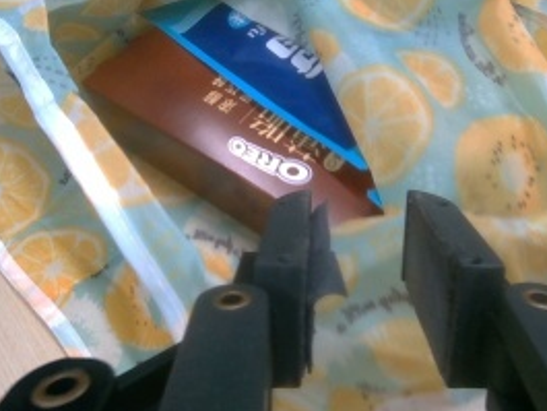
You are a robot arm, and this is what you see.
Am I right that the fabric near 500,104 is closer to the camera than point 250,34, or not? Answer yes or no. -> yes
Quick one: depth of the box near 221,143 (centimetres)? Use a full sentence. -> The camera is separated from the box near 221,143 by 20.6 cm.
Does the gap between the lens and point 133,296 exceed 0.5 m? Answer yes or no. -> no
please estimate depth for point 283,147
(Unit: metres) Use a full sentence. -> From where the picture was taken, point 283,147 is about 0.200 m away.
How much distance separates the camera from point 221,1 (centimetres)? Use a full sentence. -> The camera sees point 221,1 at a depth of 25.0 cm.
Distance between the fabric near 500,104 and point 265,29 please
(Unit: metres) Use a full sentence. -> The direct distance between the fabric near 500,104 and point 265,29 works out to 0.124 m.
